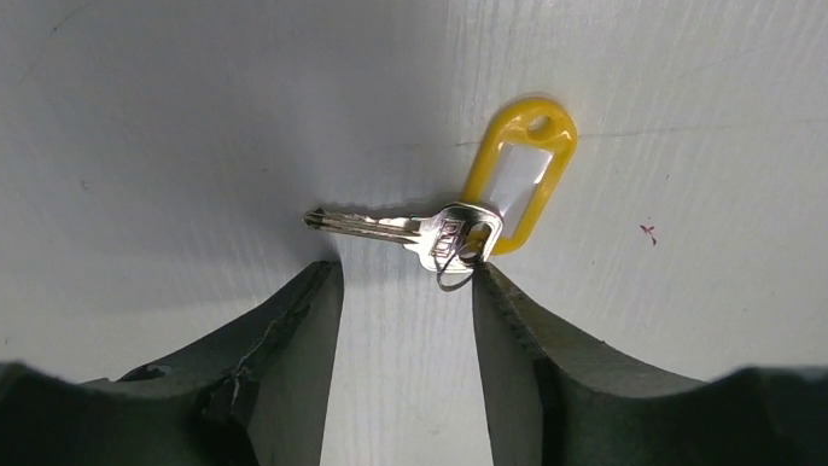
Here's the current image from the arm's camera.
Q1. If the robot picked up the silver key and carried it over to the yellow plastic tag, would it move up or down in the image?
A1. up

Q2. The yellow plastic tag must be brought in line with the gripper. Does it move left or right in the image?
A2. left

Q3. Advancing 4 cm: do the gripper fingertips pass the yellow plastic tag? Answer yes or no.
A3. yes

